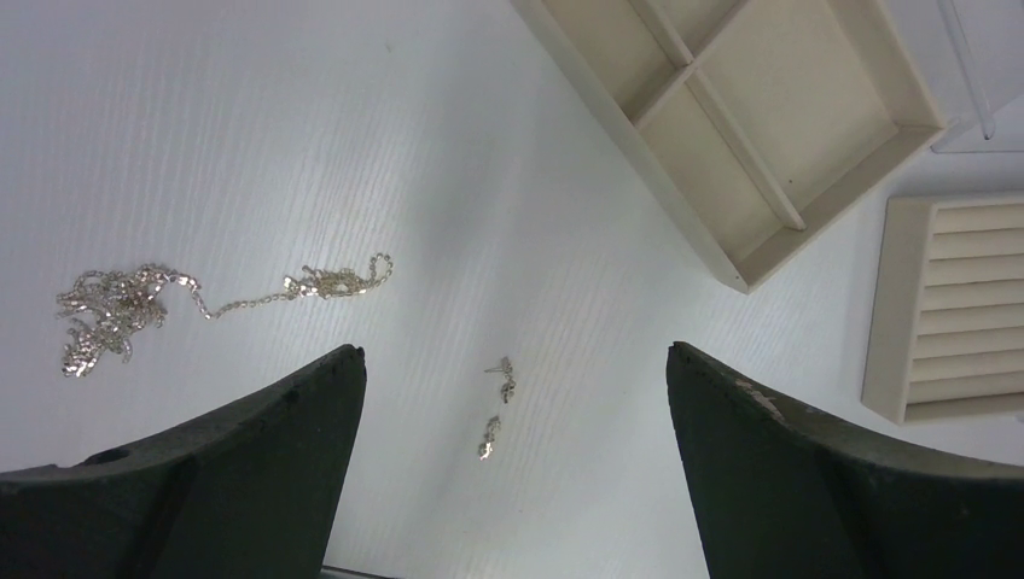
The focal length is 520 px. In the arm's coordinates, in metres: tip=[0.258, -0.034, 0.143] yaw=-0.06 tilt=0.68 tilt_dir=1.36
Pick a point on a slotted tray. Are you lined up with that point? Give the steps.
Slotted tray: pixel (954, 302)
Spot straight below the gripper: (486, 274)
Offset right in the picture ≈ 0.274 m
Offset up in the picture ≈ -0.023 m
Picture right, in the arm's axes = (cos(yaw), sin(yaw)) = (cos(-0.06), sin(-0.06)) = (0.998, -0.060)
Picture up, in the arm's axes = (-sin(yaw), cos(yaw)) = (0.060, 0.998)
Move = offset right * picture right + offset up * picture up = 0.274 * (0.998, -0.060) + (-0.023) * (0.060, 0.998) = (0.272, -0.039) m
Goal = tip + move = (0.258, -0.034) + (0.272, -0.039) = (0.530, -0.073) m
Length of the move = sqrt(0.272^2 + (-0.039)^2) = 0.275 m
Lined up (within 0.02 m)? 0.275 >= 0.02, so no
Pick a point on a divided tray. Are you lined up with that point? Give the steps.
Divided tray: pixel (749, 121)
Spot straight below the gripper: (486, 274)
Offset right in the picture ≈ 0.138 m
Offset up in the picture ≈ 0.079 m
Picture right, in the arm's axes = (cos(yaw), sin(yaw)) = (cos(-0.06), sin(-0.06)) = (0.998, -0.060)
Picture up, in the arm's axes = (-sin(yaw), cos(yaw)) = (0.060, 0.998)
Move = offset right * picture right + offset up * picture up = 0.138 * (0.998, -0.060) + 0.079 * (0.060, 0.998) = (0.142, 0.071) m
Goal = tip + move = (0.258, -0.034) + (0.142, 0.071) = (0.400, 0.037) m
Length of the move = sqrt(0.142^2 + 0.071^2) = 0.159 m
Lined up (within 0.02 m)? 0.159 >= 0.02, so no
